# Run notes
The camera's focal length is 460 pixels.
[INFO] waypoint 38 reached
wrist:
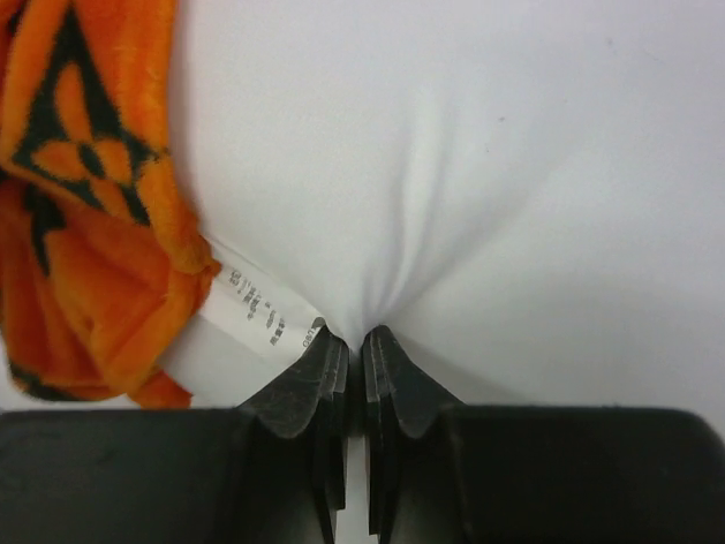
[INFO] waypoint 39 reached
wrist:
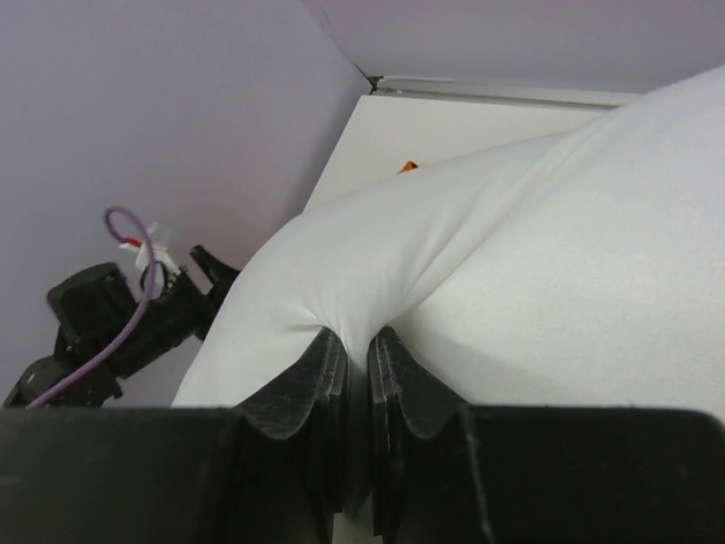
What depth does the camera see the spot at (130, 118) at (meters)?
0.647m

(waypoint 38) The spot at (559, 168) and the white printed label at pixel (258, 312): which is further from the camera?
the white printed label at pixel (258, 312)

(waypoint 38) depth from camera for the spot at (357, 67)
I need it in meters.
0.153m

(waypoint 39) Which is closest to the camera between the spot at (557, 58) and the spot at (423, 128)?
the spot at (557, 58)

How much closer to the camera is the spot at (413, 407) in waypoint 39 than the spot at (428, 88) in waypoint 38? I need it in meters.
0.071m

